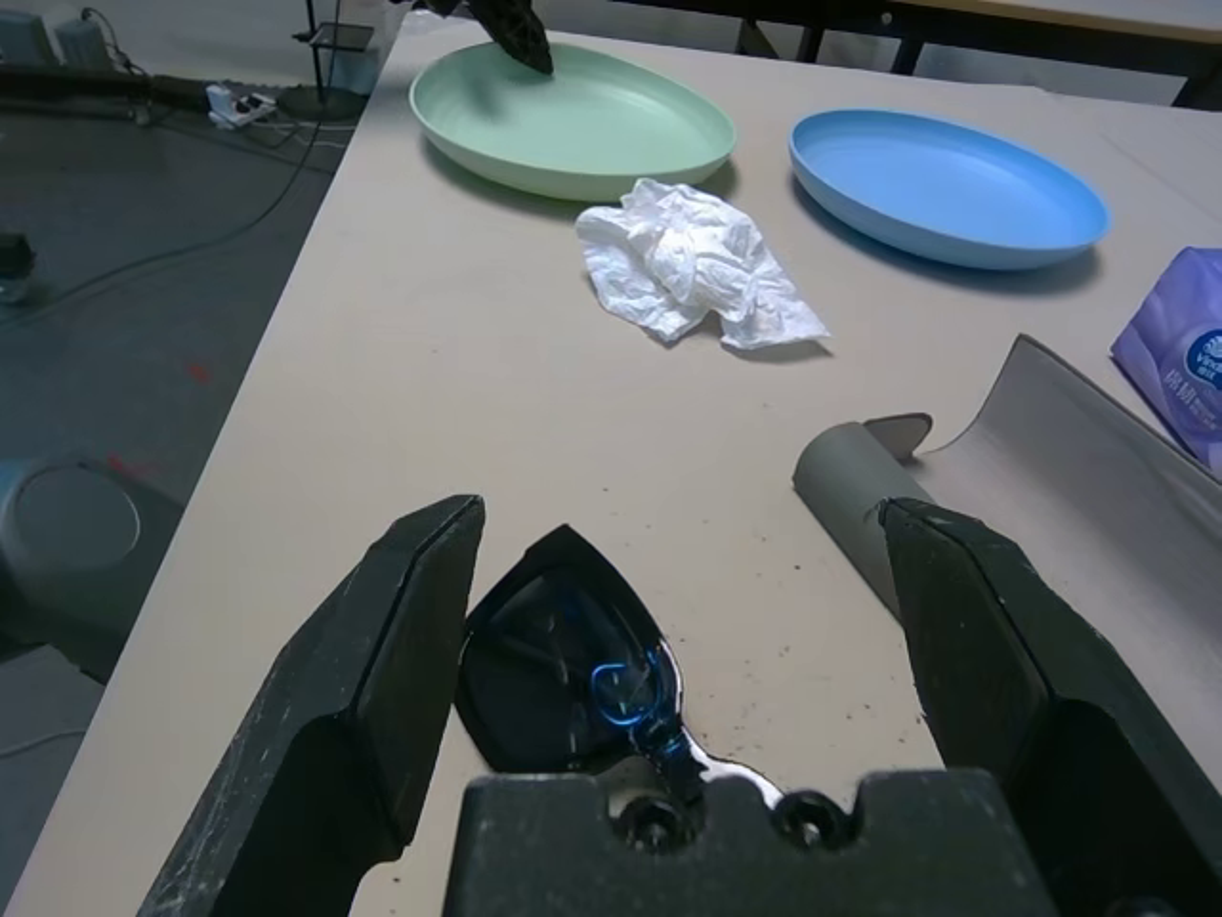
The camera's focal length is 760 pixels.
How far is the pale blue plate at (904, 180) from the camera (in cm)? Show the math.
Physical span ≈ 17.8 cm
Edges: (792, 148), (1100, 236)
Span in pixels = √((1100 - 792)² + (236 - 148)²) = 320 px
Depth = focal length × physical span / span in pixels = 760 × 17.8 / 320 = 42.3 cm
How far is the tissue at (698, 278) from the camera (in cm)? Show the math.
Physical span ≈ 6.9 cm
Edges: (634, 322), (760, 236)
Span in pixels = √((760 - 634)² + (322 - 236)²) = 153 px
Depth = focal length × physical span / span in pixels = 760 × 6.9 / 153 = 34.3 cm
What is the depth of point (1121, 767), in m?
0.071
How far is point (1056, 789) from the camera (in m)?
0.079
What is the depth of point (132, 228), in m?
1.768
